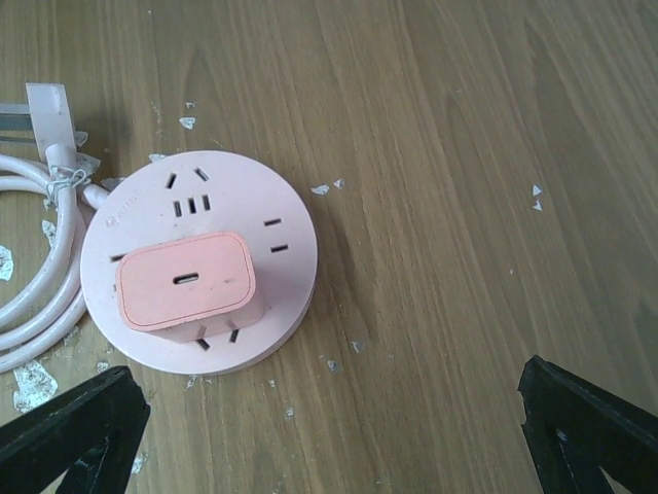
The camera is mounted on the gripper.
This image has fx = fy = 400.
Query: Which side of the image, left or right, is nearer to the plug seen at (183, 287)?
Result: Left.
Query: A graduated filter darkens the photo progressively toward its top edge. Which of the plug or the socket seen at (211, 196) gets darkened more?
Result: The socket.
